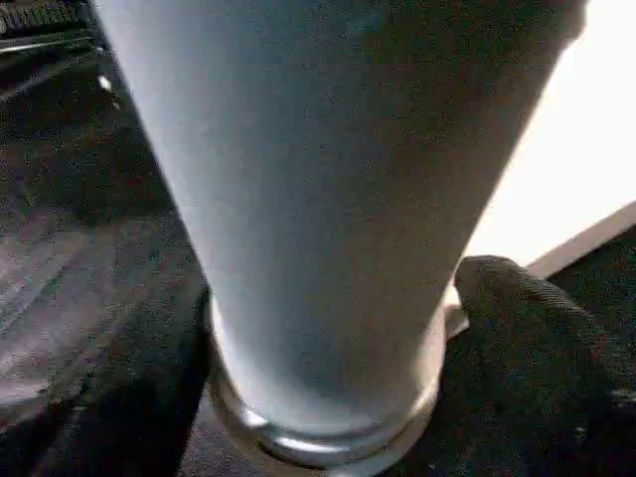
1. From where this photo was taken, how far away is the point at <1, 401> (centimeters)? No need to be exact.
13 centimeters.
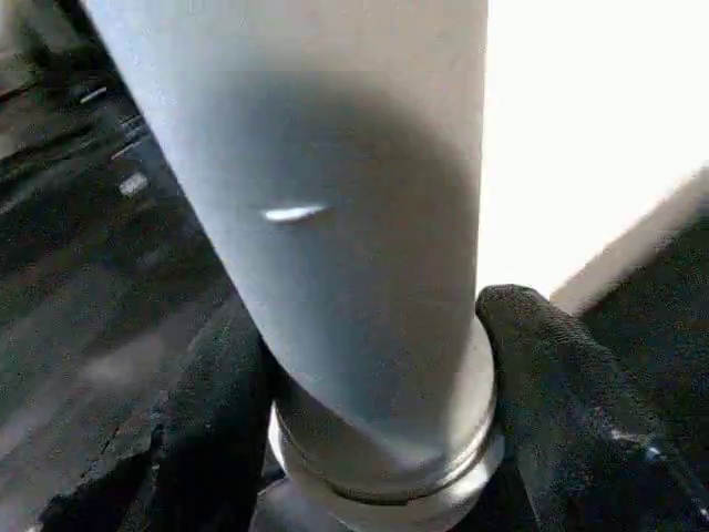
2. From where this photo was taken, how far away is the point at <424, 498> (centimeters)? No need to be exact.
9 centimeters.
